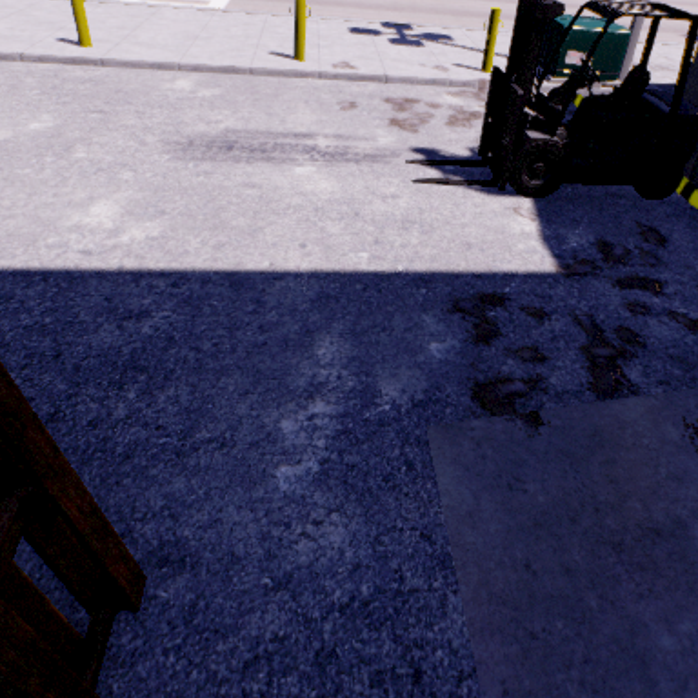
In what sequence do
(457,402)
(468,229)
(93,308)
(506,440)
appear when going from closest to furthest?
(506,440)
(457,402)
(93,308)
(468,229)

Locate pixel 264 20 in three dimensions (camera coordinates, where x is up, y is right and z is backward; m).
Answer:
(7.98, -2.04, -13.53)

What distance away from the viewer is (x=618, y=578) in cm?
315

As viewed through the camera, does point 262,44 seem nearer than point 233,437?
No

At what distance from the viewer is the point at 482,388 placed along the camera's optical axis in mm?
4408

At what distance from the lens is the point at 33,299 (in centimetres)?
507

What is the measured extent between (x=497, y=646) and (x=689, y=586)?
1079 mm

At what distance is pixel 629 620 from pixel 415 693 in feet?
3.72

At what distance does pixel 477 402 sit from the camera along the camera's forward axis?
4.29m

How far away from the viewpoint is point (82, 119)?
8.26 m

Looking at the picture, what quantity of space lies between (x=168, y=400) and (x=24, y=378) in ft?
3.39

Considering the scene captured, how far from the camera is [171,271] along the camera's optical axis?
545cm

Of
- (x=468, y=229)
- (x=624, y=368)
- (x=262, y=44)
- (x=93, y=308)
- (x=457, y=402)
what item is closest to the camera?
(x=457, y=402)

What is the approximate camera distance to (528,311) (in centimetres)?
517

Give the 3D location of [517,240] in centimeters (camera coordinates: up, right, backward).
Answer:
(120, 186, -615)

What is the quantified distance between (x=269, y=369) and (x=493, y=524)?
1.96 metres

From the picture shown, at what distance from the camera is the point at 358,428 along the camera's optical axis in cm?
409

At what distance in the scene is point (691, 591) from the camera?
3.05 metres

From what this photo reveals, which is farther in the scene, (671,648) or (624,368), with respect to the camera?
(624,368)

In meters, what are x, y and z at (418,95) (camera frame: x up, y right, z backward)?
(4.65, 1.28, -10.08)

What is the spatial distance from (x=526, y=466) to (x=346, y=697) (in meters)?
1.66

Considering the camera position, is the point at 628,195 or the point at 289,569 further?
the point at 628,195

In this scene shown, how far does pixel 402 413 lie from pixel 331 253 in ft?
7.25
